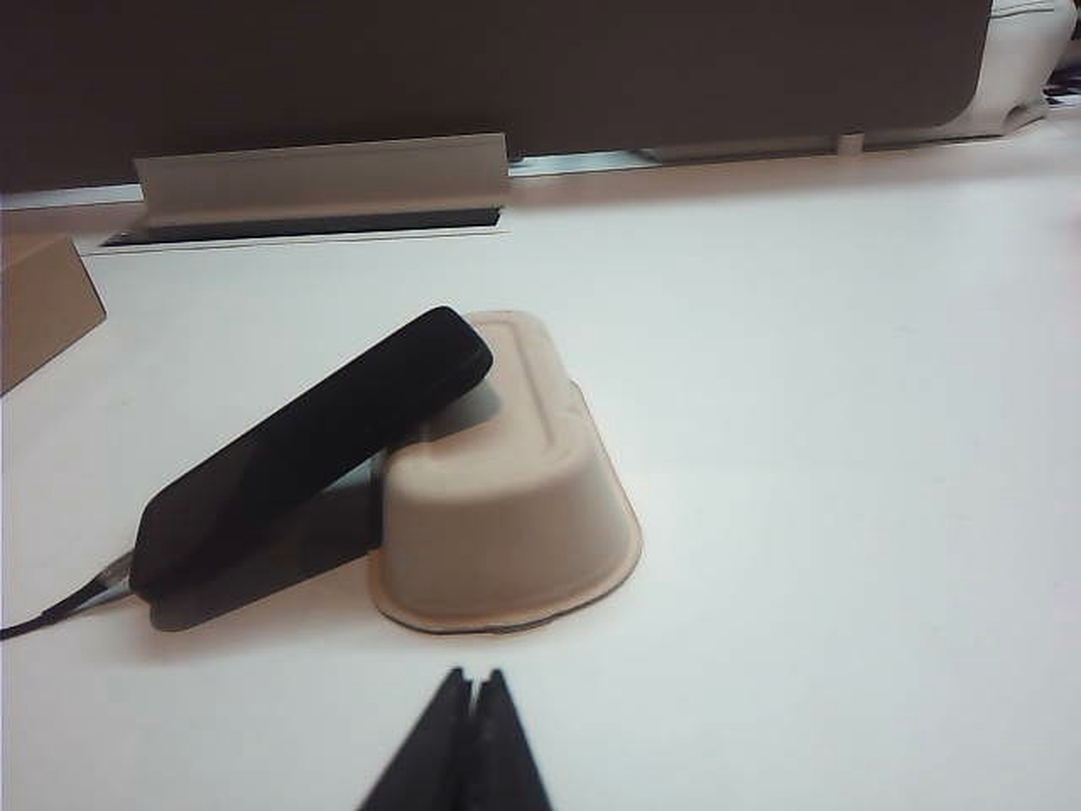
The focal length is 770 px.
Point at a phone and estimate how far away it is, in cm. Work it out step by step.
Pixel: (205, 522)
Endpoints: (130, 573), (477, 333)
Apparent span = sqrt((477 - 130)^2 + (573 - 333)^2) = 422 px
Actual span: about 16.8 cm
Depth = focal length * actual span / apparent span = 770 * 16.8 / 422 = 30.7 cm
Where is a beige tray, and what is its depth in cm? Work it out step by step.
Pixel: (512, 531)
Endpoints: (383, 524), (595, 430)
Apparent span = sqrt((595 - 383)^2 + (524 - 430)^2) = 232 px
Actual span: about 9.0 cm
Depth = focal length * actual span / apparent span = 770 * 9.0 / 232 = 29.9 cm
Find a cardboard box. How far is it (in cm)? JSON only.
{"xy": [46, 288], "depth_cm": 51.9}
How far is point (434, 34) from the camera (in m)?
0.697
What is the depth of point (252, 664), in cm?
28.6
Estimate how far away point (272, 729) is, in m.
0.262
